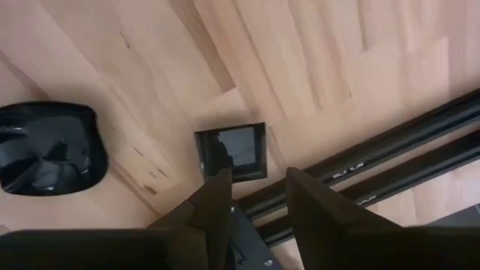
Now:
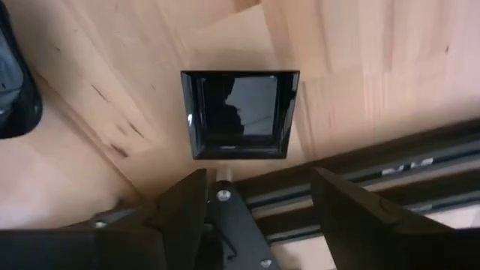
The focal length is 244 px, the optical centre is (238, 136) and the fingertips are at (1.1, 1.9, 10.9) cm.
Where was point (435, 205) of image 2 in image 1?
[378, 194]
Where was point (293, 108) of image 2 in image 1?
[266, 144]
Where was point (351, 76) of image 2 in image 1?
[298, 119]
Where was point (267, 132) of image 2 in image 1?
[252, 161]
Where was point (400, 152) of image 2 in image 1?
[342, 161]
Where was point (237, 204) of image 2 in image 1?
[240, 216]
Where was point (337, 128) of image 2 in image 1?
[299, 151]
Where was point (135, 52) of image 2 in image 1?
[162, 124]
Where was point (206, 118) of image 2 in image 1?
[211, 159]
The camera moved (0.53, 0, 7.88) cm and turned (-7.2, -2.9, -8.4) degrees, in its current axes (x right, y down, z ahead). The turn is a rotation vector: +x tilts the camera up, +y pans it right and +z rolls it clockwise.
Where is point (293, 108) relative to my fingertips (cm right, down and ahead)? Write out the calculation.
Match in image 1: (266, 144)
Lens distortion: small
Corrected for the turn = (266, 144) rotated by (7.2, 2.9, 8.4) degrees = (279, 118)
Parallax in x = 279 - 293 = -14 px
Pixels from centre = 279 - 238 = 41 px
Depth = (focal length × move right - pixels from centre × move ahead) / parallax = (244 × 0.53 - 41 × 7.88) / (-14) = (129.32 - 323.08) / (-14) = -193.76 / (-14) = 13.8 cm
Right of the camera = (x - centre x) × depth / focal length = (293 - 238) × 13.8 / 244 = 3.1 cm
Down from the camera = (y - centre y) × depth / focal length = (108 - 136) × 13.8 / 244 = -1.6 cm
Offset = (right, down, depth) - fingertips = (3.1, -1.6, 13.8) - (1.1, 1.9, 10.9) = (2.0, -3.5, 2.9) cm
Between the fingers? no
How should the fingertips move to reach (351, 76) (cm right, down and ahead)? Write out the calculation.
Match in image 1: (298, 119)
Lens distortion: small
Corrected for the turn = (298, 119) rotated by (7.2, 2.9, 8.4) degrees = (316, 98)
Parallax in x = 316 - 351 = -35 px
Pixels from centre = 316 - 238 = 78 px
Depth = (focal length × move right - pixels from centre × move ahead) / parallax = (244 × 0.53 - 78 × 7.88) / (-35) = (129.32 - 614.64) / (-35) = -485.32 / (-35) = 13.9 cm
Right of the camera = (x - centre x) × depth / focal length = (351 - 238) × 13.9 / 244 = 6.4 cm
Down from the camera = (y - centre y) × depth / focal length = (76 - 136) × 13.9 / 244 = -3.4 cm
Offset = (right, down, depth) - fingertips = (6.4, -3.4, 13.9) - (1.1, 1.9, 10.9) = (5.3, -5.3, 3.0) cm
Between the fingers? no
